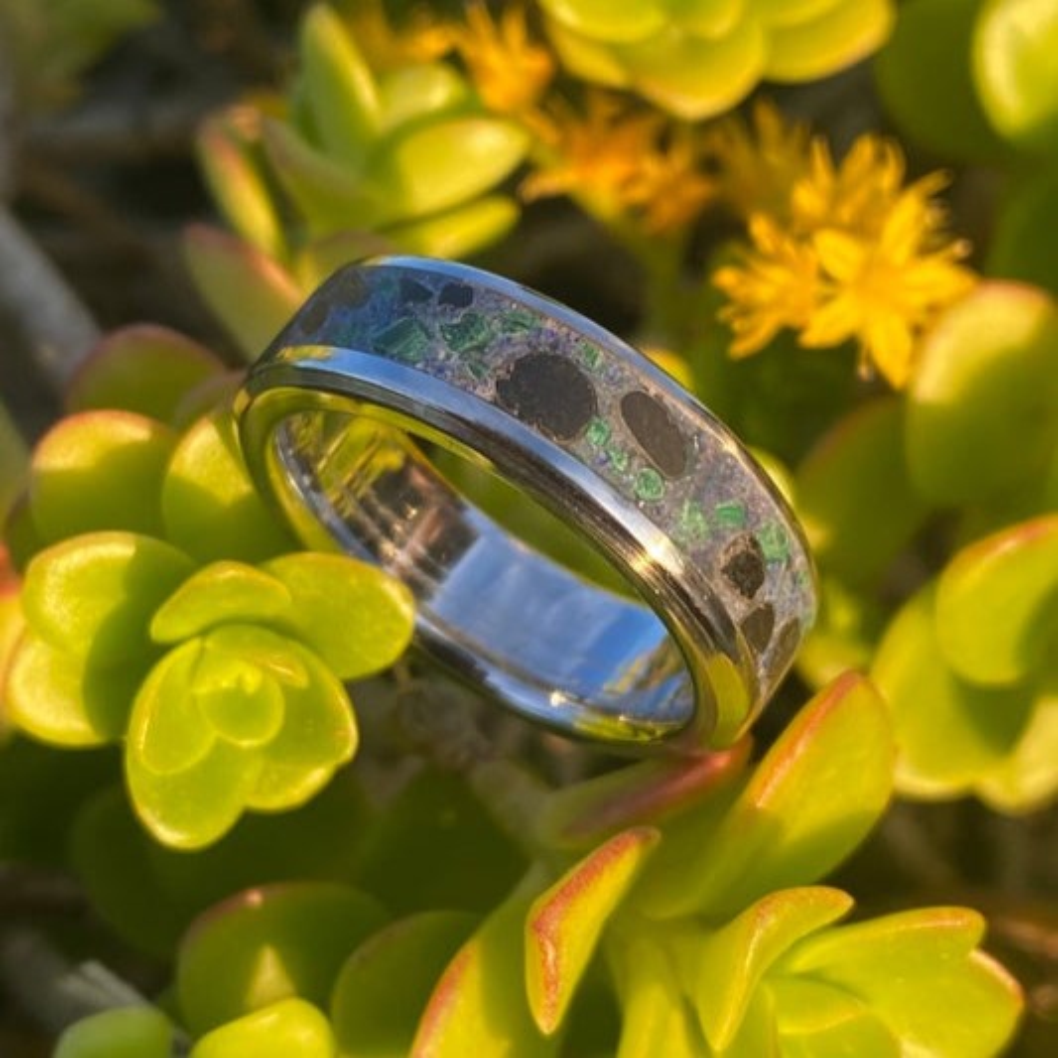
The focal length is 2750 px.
Input: I want to know how far the spot at (1001,644) is from the camera. I need it in centimetres. Return JSON.
Output: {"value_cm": 10.6}
Input: i need the depth for the yellow flower cluster located at (834,245)
I need it in centimetres. Return JSON.
Output: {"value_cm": 11.3}
Input: Kindly provide the distance between the dark stone fragment in inlay located at (548,394) and the sunlit leaf located at (789,808). I need it in centimetres. Return JSON.
Output: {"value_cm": 1.7}
Input: Tell me if the dark stone fragment in inlay located at (548,394) is nearer to the camera than 5 cm. Return JSON.
Output: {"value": false}
Input: What's the depth to the ring located at (560,459)? I need it in centimetres. Return JSON.
Output: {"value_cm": 9.6}
